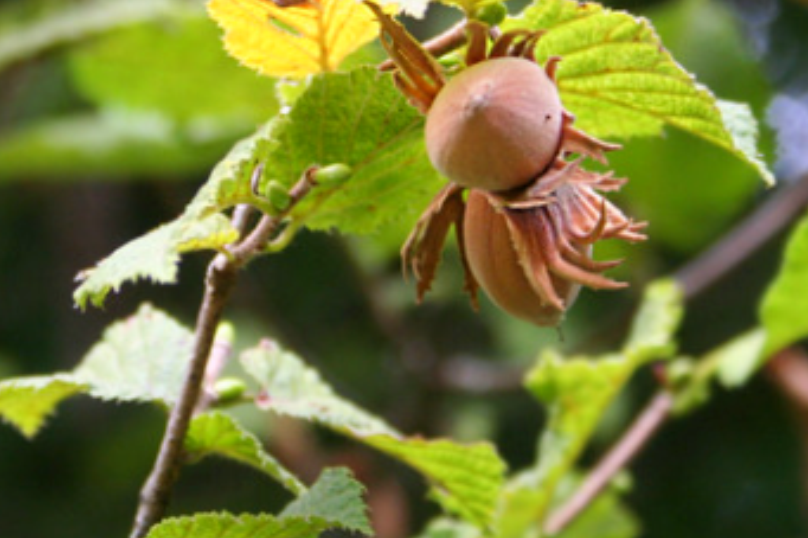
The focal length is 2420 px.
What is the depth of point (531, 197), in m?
0.27
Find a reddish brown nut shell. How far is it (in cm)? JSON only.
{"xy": [505, 266], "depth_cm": 27.4}
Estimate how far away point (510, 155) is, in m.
0.26
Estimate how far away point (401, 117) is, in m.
0.28
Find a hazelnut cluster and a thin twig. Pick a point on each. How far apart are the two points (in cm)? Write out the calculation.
Hazelnut cluster: pixel (508, 176), depth ≈ 26.4 cm
Thin twig: pixel (204, 354), depth ≈ 27.3 cm
Difference across the image ≈ 3.9 cm
Depth difference = 27.3 − 26.4 = 0.9 cm
Straight-line distance = √(difference across the image² + depth difference²) = √(3.9² + 0.9²) = 4.0 cm
